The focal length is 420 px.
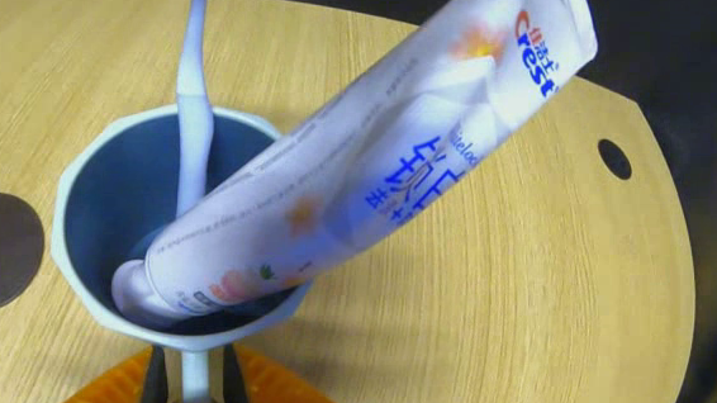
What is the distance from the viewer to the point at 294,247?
9.1cm

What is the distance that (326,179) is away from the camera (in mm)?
84

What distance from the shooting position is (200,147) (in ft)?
0.402

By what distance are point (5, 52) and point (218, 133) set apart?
10.55 inches

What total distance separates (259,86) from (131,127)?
0.157 meters

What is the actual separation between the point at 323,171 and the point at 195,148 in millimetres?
60

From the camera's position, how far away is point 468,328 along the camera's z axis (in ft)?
0.697

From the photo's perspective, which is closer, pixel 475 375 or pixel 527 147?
pixel 475 375

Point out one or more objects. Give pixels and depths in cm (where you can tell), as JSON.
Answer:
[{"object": "cup", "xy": [95, 214], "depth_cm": 12.0}, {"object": "wooden table", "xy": [513, 316], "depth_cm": 22.5}, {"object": "toothbrush", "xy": [194, 72]}]

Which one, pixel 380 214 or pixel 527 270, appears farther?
pixel 527 270

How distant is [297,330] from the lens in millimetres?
186

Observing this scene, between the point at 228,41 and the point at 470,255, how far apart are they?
24.7 cm

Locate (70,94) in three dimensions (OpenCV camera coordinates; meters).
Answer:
(-0.189, -0.084, 0.213)

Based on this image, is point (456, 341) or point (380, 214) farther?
point (456, 341)

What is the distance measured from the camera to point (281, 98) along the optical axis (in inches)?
10.34

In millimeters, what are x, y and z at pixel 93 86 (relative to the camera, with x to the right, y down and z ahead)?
(-176, -91, 222)

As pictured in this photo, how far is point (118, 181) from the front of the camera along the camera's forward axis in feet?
0.419

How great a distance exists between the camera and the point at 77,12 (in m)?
0.263
